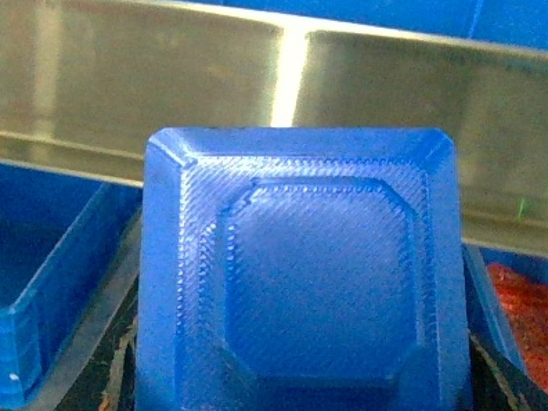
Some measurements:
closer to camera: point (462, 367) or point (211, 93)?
point (462, 367)
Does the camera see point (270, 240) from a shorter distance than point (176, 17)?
yes
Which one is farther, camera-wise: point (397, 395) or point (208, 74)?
point (208, 74)
